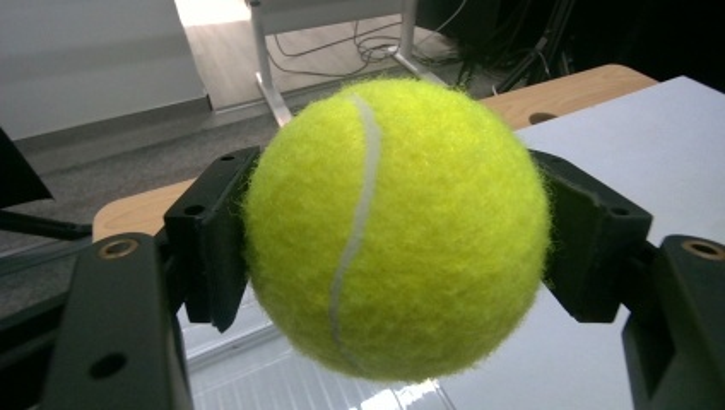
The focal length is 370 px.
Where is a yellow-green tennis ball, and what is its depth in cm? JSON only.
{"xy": [395, 209], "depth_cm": 6.8}
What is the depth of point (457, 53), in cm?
209.0
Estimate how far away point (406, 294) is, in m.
0.069
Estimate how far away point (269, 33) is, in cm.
159.9
